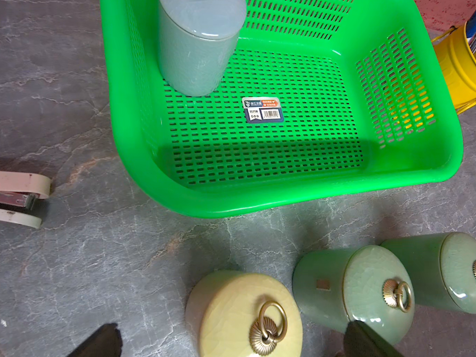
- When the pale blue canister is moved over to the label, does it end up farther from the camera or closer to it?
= farther
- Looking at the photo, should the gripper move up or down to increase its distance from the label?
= down
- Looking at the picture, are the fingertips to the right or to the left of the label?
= left
